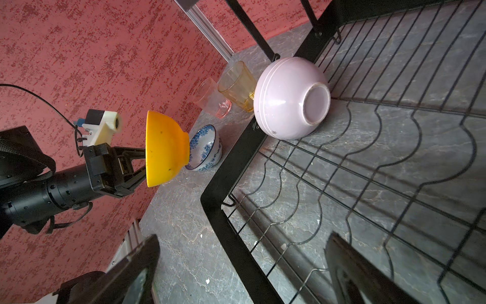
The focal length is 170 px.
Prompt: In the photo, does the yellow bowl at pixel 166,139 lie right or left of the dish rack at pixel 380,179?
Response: left

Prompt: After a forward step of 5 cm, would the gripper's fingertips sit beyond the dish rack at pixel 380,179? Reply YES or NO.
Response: NO

